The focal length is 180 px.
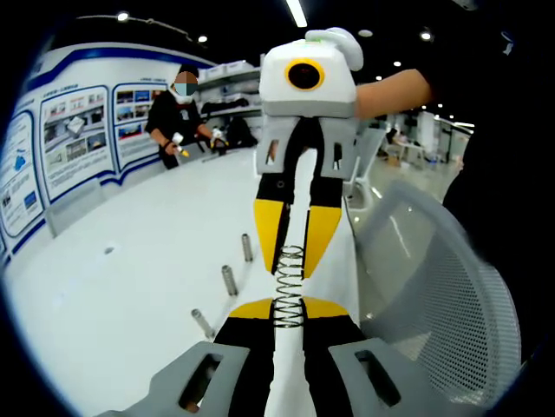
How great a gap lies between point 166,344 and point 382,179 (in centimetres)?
339.0

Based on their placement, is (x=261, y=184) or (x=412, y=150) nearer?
(x=261, y=184)

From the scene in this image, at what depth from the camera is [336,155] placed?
0.422 feet

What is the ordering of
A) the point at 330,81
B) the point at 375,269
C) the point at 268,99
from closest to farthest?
the point at 330,81, the point at 268,99, the point at 375,269

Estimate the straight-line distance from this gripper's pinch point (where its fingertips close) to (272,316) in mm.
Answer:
35

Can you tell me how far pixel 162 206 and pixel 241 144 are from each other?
183.8 centimetres

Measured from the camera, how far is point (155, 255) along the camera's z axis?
1.095 ft

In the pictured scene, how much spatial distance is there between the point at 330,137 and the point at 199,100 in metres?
3.251

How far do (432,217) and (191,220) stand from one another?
1.823ft

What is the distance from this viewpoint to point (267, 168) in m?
0.132

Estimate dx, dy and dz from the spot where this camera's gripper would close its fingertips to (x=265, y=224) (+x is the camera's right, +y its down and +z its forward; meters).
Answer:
(-0.014, -0.051, 0.003)

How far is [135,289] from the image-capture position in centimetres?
24.2

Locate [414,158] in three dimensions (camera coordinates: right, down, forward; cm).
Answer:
(373.9, -154.3, 406.4)

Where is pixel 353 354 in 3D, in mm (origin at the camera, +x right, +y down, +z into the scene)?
(25, 50, 48)

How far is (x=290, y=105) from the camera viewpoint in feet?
0.424

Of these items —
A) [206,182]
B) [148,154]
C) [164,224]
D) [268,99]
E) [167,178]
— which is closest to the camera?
[268,99]

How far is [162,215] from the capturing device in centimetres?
50.3

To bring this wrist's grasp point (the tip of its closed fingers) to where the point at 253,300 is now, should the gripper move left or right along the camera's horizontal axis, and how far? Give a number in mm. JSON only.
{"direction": "left", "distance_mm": 47}

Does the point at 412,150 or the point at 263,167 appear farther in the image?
the point at 412,150

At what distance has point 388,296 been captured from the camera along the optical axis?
0.232 metres

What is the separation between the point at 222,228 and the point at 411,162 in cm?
565.1

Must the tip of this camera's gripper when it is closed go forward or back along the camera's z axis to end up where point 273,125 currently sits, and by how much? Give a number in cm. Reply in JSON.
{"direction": "forward", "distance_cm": 2.9}

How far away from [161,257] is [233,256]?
0.169 metres

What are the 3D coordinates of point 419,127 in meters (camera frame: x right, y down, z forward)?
(4.137, -2.584, 3.946)

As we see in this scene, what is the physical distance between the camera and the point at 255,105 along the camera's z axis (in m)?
2.151

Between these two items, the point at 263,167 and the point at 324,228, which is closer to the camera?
the point at 324,228

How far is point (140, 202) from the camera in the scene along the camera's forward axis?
614mm
